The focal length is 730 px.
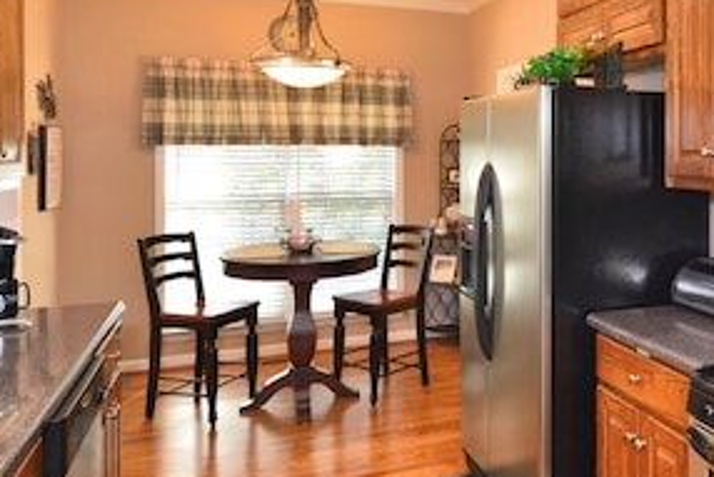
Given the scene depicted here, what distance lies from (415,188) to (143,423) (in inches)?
93.3

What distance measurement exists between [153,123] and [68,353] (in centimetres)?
299

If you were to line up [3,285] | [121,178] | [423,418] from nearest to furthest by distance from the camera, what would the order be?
[3,285], [423,418], [121,178]

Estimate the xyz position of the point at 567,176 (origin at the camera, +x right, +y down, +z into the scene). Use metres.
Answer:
(0.76, -0.22, 2.53)

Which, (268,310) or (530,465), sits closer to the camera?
(530,465)

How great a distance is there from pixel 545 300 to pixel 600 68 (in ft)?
3.30

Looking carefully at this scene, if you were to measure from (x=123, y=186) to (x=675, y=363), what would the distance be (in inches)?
160

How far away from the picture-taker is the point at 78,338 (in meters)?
2.60

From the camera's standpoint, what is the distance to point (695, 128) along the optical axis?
2.35 meters

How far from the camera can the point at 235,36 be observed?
5244 millimetres

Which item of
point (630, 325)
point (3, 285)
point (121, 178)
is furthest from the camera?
point (121, 178)

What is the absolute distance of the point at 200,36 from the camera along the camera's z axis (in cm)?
520

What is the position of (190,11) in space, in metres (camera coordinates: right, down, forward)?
(-1.07, -1.55, 5.17)

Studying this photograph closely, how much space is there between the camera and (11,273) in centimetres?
290

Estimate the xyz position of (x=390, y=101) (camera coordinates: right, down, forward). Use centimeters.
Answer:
(27, -102, 542)

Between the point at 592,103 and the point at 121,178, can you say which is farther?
the point at 121,178

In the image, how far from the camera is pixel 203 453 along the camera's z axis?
396 cm

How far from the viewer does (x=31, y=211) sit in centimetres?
440

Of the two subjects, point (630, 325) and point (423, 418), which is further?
point (423, 418)

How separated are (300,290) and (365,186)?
4.58ft

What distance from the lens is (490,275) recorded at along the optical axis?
3055mm

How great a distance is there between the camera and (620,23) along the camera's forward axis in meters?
2.82

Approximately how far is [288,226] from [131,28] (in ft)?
5.38
